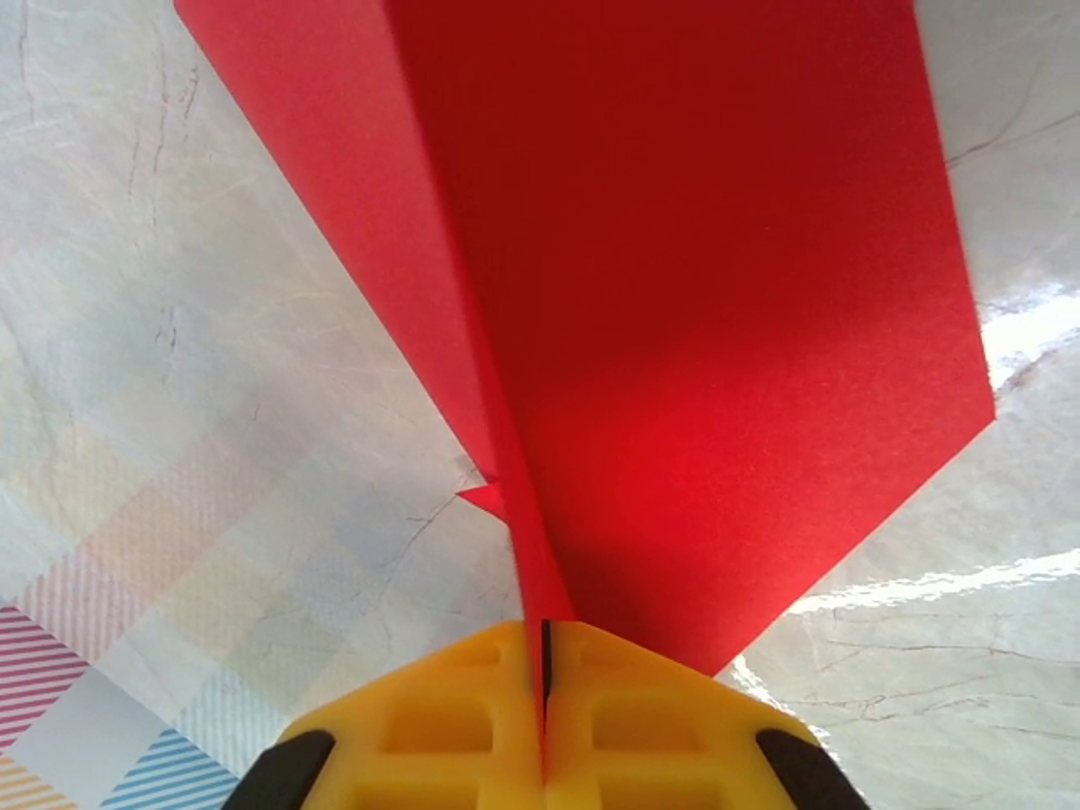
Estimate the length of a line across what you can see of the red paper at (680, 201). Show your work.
Real span: about 9.5 cm
Edge pixels: (408, 357), (922, 64)
Span in the image = sqrt((922 - 408)^2 + (357 - 64)^2) = 592 px
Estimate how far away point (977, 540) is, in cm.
10.3
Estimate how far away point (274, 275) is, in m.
0.137
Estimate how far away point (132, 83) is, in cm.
12.0
